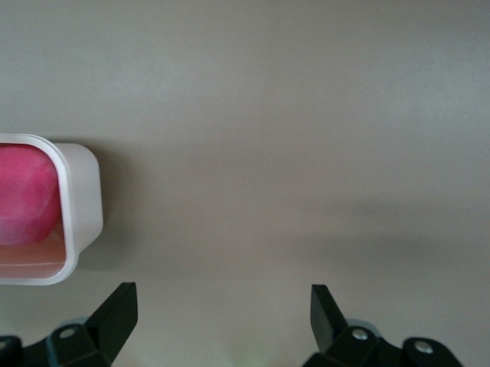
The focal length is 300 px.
How far are the tips of the gripper jaws from the hot-pink toy near column 27, row 195, in millimeters? A rough figure will do. Tell me briefly. 405 millimeters from the fingertips.
Which direction and how far sideways to align the fingertips with the box near column 80, row 198, in millimeters? A rough figure will do. Tell me briefly. Best guess: 252 millimeters left.
remaining fingertip advance to the box near column 80, row 198, in millimeters? A rough figure will do. Tell me briefly. Still 310 millimeters.
